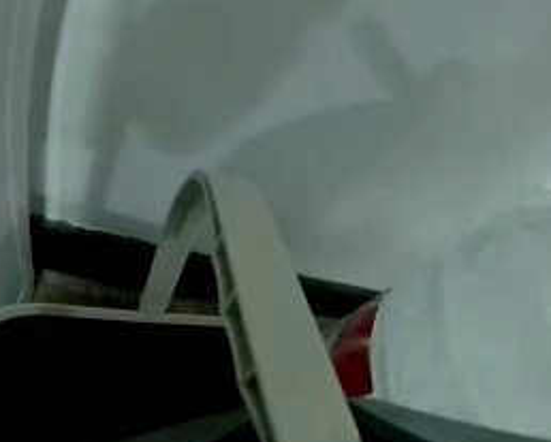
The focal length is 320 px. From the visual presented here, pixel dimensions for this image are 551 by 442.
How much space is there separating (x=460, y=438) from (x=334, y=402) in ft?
0.110

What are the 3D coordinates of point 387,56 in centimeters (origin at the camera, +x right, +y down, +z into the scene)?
(8.3, -12.6, 22.1)

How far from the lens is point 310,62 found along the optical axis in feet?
0.736

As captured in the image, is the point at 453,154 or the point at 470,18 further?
the point at 453,154

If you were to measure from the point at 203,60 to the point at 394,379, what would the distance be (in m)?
0.261

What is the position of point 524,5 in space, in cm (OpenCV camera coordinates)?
(18.7, -17.2, 18.1)

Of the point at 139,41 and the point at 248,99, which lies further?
the point at 248,99

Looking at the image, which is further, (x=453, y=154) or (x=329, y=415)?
(x=453, y=154)

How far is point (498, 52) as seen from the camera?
21.3 centimetres

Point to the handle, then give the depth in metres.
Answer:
(276,372), 0.081 metres

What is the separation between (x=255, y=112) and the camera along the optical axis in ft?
0.828

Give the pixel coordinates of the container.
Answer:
(41, 406)

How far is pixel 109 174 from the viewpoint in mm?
283

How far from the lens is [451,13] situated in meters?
0.194

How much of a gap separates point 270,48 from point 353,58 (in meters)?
0.062

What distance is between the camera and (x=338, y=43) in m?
0.214

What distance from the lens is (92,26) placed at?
18.8cm

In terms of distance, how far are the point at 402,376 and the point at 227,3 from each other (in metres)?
0.274

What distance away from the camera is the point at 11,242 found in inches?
9.39
